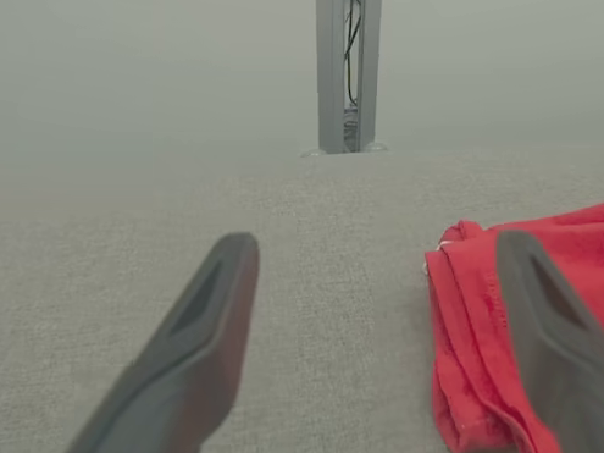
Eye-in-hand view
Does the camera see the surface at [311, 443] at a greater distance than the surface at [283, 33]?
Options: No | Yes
No

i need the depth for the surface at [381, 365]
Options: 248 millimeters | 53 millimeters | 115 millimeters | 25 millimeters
248 millimeters

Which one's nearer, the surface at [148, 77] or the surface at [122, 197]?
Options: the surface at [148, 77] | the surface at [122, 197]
the surface at [122, 197]

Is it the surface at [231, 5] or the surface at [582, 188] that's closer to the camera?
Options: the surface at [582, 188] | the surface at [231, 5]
the surface at [582, 188]

